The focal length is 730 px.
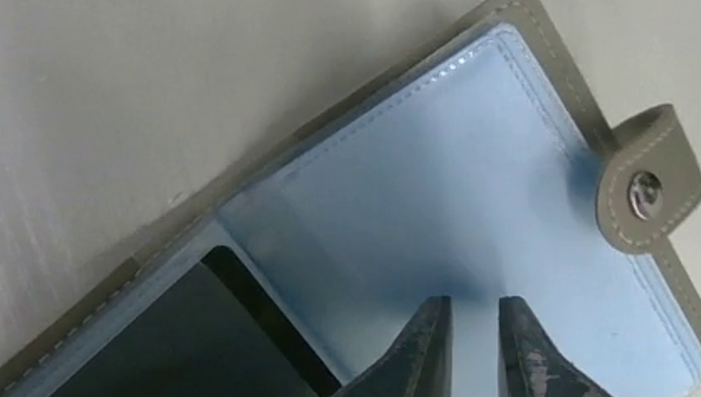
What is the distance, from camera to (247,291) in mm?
146

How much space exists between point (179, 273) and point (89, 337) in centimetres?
1.8

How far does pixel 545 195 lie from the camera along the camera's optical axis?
15.4cm

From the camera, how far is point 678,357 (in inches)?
6.40

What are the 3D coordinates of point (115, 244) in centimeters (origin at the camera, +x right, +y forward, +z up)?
(-4.3, 14.7, -0.9)

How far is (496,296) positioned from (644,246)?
0.111ft

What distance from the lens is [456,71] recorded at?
0.148 m

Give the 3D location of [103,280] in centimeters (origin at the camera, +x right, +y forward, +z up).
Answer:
(-4.5, 14.6, -1.5)

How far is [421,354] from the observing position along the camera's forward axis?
0.349 feet

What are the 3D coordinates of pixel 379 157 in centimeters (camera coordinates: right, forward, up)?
(0.6, 14.9, 0.8)

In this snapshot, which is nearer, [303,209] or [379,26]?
[303,209]

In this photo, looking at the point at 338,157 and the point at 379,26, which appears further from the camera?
the point at 379,26

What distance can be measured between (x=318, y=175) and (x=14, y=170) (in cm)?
5.3

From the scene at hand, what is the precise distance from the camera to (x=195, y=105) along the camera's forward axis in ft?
0.504

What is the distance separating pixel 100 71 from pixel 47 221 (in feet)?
0.096

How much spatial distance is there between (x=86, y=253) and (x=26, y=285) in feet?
0.036

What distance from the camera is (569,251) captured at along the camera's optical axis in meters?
0.156

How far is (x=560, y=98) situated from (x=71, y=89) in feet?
0.313

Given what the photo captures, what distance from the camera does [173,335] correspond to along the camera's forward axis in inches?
5.46

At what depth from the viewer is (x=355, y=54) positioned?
16.8 centimetres
